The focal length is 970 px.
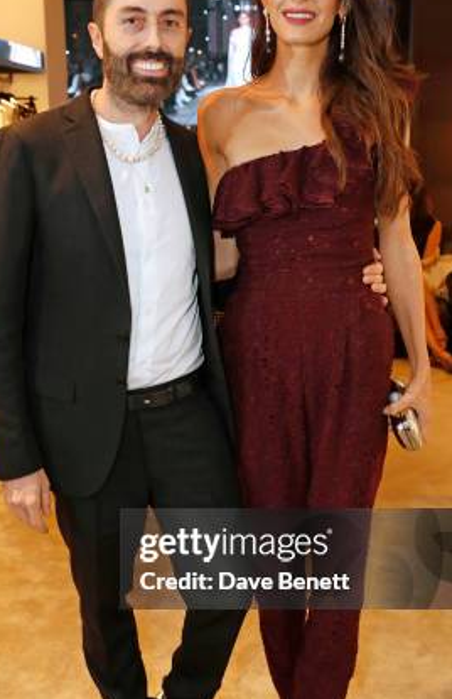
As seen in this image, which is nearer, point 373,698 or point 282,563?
point 282,563

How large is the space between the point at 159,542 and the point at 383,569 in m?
1.47

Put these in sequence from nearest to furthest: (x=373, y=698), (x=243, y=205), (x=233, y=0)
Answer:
(x=243, y=205) → (x=373, y=698) → (x=233, y=0)

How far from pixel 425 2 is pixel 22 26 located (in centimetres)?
328

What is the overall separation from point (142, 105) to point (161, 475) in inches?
29.2

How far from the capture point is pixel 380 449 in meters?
2.05

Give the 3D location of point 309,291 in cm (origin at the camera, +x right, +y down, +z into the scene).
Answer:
(17, -12, 194)

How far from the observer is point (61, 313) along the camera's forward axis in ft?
6.11

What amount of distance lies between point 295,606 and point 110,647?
1.40 feet

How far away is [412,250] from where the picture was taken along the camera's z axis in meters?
2.13

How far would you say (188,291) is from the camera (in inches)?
77.2

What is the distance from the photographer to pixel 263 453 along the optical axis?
2022mm

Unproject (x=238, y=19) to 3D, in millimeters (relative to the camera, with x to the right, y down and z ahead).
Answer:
(136, -3589, 10682)

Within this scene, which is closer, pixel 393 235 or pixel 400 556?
pixel 393 235

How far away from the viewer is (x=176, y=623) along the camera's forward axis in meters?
3.04

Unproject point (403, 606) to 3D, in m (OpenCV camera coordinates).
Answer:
(0.59, 0.85, 3.17)

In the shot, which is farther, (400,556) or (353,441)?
(400,556)

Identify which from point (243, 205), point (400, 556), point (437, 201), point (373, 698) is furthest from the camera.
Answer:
point (437, 201)

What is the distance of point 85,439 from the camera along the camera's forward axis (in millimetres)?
1902

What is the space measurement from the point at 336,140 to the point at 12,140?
63 centimetres

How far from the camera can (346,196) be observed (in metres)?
1.96

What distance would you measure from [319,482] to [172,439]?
316mm

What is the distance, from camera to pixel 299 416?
1999 mm
